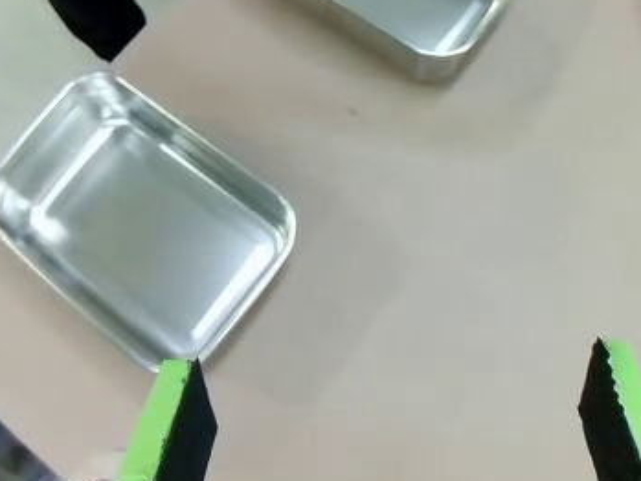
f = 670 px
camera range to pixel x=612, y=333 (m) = 0.421
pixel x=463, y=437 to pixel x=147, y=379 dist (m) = 0.206
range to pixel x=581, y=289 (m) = 0.428
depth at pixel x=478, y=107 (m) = 0.461
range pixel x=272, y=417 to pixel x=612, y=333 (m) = 0.233
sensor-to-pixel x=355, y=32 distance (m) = 0.452
